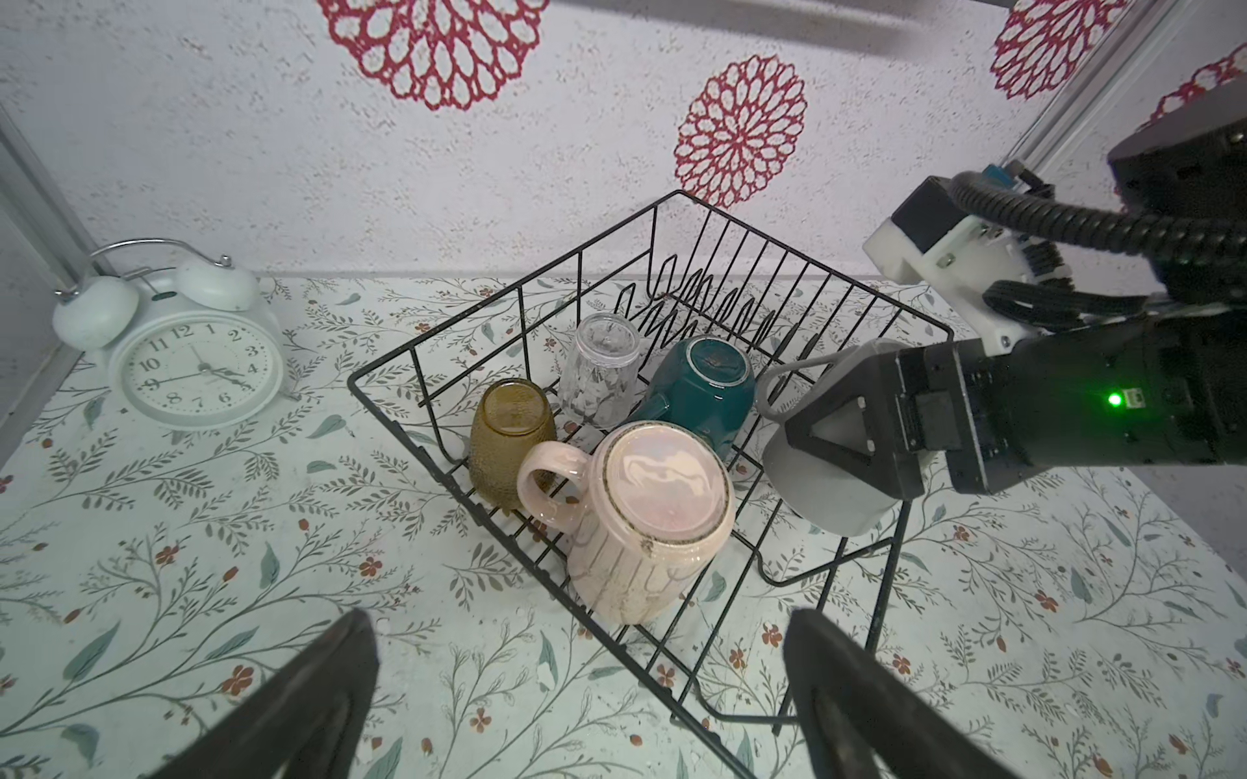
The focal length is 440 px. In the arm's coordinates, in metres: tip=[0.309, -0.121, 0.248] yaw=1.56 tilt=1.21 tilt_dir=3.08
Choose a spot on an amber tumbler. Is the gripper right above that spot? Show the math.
Amber tumbler: at (513, 423)
Where the gripper would land: (536, 747)
Gap right in the picture ≈ -0.035 m
Gap up in the picture ≈ 0.156 m
Picture right, in the arm's axes = (cos(yaw), sin(yaw)) = (cos(1.56), sin(1.56)) = (0.011, 1.000)
Picture up, in the arm's axes = (-sin(yaw), cos(yaw)) = (-1.000, 0.011)
Move = gap right · picture right + gap up · picture up = -0.035 · (0.011, 1.000) + 0.156 · (-1.000, 0.011) = (-0.156, -0.033) m
Target = tip + move = (0.309, -0.121) + (-0.156, -0.033) = (0.153, -0.154) m
Distance to move = √((-0.156)² + (-0.033)²) = 0.159 m
Lined up (within 0.02 m)? 0.159 ≥ 0.02, so no
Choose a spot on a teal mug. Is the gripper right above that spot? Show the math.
Teal mug: at (699, 396)
Where the gripper would land: (536, 747)
Gap right in the picture ≈ 0.089 m
Gap up in the picture ≈ 0.170 m
Picture right, in the arm's axes = (cos(yaw), sin(yaw)) = (cos(1.56), sin(1.56)) = (0.011, 1.000)
Picture up, in the arm's axes = (-sin(yaw), cos(yaw)) = (-1.000, 0.011)
Move = gap right · picture right + gap up · picture up = 0.089 · (0.011, 1.000) + 0.170 · (-1.000, 0.011) = (-0.169, 0.091) m
Target = tip + move = (0.309, -0.121) + (-0.169, 0.091) = (0.140, -0.030) m
Distance to move = √((-0.169)² + 0.091²) = 0.192 m
Lined up (within 0.02 m)? 0.192 ≥ 0.02, so no
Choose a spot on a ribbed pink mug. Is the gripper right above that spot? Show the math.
Ribbed pink mug: at (647, 526)
Where the gripper would land: (536, 747)
Gap right in the picture ≈ 0.042 m
Gap up in the picture ≈ 0.073 m
Picture right, in the arm's axes = (cos(yaw), sin(yaw)) = (cos(1.56), sin(1.56)) = (0.011, 1.000)
Picture up, in the arm's axes = (-sin(yaw), cos(yaw)) = (-1.000, 0.011)
Move = gap right · picture right + gap up · picture up = 0.042 · (0.011, 1.000) + 0.073 · (-1.000, 0.011) = (-0.073, 0.043) m
Target = tip + move = (0.309, -0.121) + (-0.073, 0.043) = (0.236, -0.078) m
Distance to move = √((-0.073)² + 0.043²) = 0.085 m
Lined up (within 0.02 m)? 0.085 ≥ 0.02, so no
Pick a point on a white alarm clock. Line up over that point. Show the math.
White alarm clock: at (179, 331)
Where the gripper would land: (536, 747)
Gap right in the picture ≈ -0.266 m
Gap up in the picture ≈ 0.200 m
Picture right, in the arm's axes = (cos(yaw), sin(yaw)) = (cos(1.56), sin(1.56)) = (0.011, 1.000)
Picture up, in the arm's axes = (-sin(yaw), cos(yaw)) = (-1.000, 0.011)
Move = gap right · picture right + gap up · picture up = -0.266 · (0.011, 1.000) + 0.200 · (-1.000, 0.011) = (-0.203, -0.264) m
Target = tip + move = (0.309, -0.121) + (-0.203, -0.264) = (0.106, -0.385) m
Distance to move = √((-0.203)² + (-0.264)²) = 0.333 m
Already lined up (within 0.02 m)? 0.333 ≥ 0.02, so no
